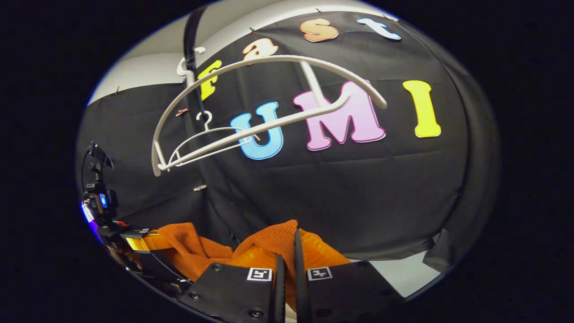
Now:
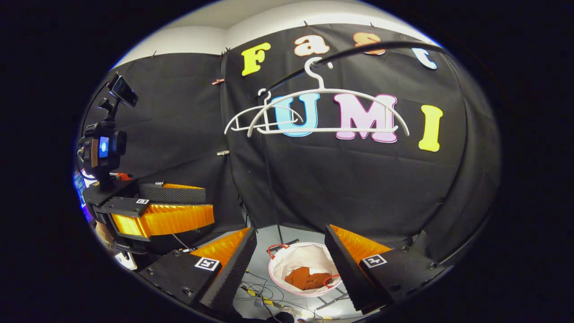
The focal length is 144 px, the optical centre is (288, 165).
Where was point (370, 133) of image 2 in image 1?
[349, 135]
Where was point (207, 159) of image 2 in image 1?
[185, 196]
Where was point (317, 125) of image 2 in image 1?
[283, 140]
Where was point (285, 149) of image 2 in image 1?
[257, 175]
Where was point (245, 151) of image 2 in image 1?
[221, 183]
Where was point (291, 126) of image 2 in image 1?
[255, 148]
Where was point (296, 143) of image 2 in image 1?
[267, 167]
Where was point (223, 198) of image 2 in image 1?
[213, 233]
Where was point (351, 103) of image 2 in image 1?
[315, 103]
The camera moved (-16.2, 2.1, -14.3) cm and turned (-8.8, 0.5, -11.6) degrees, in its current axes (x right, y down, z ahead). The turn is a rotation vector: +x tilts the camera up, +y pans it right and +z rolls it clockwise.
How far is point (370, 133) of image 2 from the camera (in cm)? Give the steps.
In image 1: (349, 135)
Lens distortion: too large to triangulate
Depth by eye ≈ 67.7 cm
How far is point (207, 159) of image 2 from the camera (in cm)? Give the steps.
In image 1: (185, 196)
Lens distortion: too large to triangulate
Depth by eye ≈ 101.5 cm
